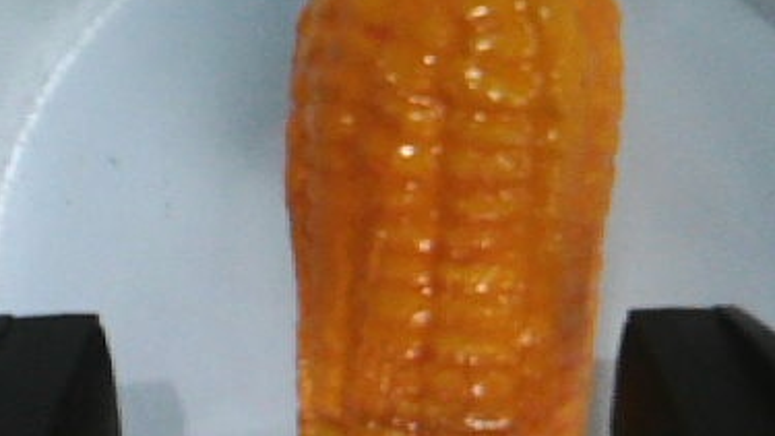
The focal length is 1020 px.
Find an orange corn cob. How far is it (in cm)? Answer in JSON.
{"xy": [459, 67], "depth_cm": 11.9}
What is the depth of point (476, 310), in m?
0.12
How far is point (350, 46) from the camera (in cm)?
12.3
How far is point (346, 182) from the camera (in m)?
0.12
